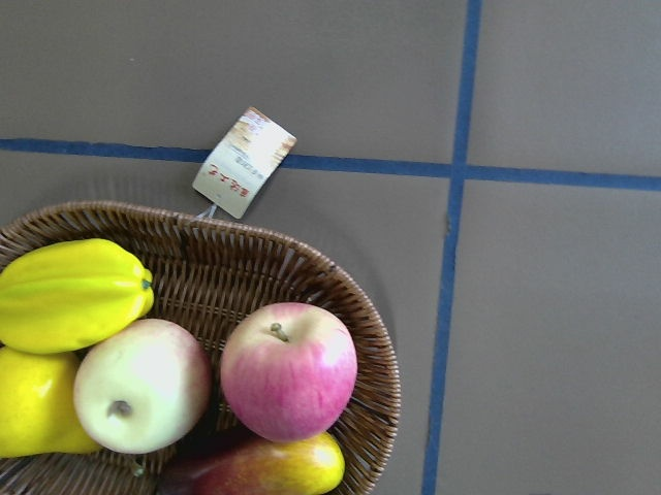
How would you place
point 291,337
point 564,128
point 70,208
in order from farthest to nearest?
point 564,128
point 70,208
point 291,337

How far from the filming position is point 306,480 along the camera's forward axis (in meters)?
0.299

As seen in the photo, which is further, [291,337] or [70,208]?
[70,208]

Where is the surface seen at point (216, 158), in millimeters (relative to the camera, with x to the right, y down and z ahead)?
(-81, -62, 337)

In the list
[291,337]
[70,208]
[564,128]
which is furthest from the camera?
[564,128]

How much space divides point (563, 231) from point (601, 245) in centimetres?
2.9

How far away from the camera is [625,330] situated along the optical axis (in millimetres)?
344

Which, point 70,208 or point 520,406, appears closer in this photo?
point 70,208

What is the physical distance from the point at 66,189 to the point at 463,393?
330 millimetres

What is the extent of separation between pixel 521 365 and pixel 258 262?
0.204 metres

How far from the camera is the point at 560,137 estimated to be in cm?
33.6

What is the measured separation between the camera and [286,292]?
343 mm

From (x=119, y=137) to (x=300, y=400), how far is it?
23.2cm

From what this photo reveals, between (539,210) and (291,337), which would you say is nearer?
(291,337)

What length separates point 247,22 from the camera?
341 mm

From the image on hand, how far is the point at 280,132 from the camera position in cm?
34.3

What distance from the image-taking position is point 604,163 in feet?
1.103

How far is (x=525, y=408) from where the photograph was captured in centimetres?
35.0

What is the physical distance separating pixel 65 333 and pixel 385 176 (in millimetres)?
232

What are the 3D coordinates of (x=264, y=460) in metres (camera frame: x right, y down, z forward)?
(-0.041, 0.133, 0.296)

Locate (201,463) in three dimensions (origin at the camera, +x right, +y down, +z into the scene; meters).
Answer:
(-0.082, 0.138, 0.303)

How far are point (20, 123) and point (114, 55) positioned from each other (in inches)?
3.43

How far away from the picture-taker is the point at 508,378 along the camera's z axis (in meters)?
0.349
